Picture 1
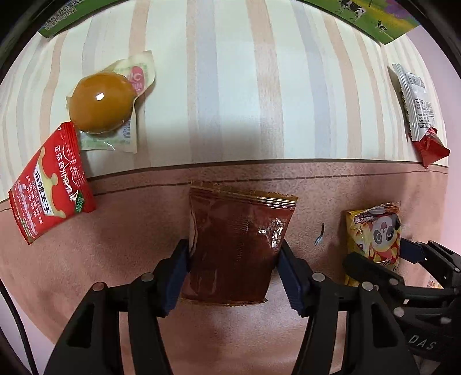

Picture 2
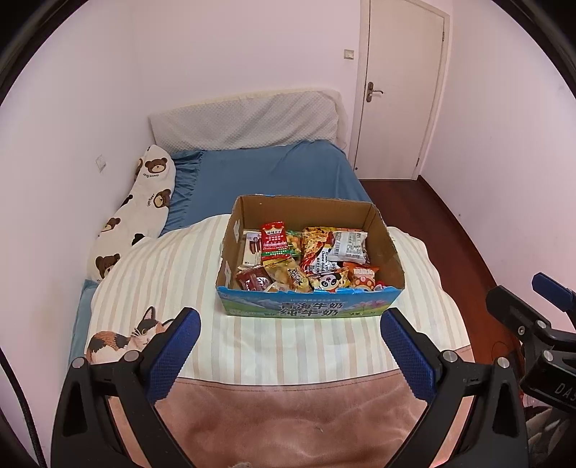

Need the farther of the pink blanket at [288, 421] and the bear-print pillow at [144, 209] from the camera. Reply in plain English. Farther: the bear-print pillow
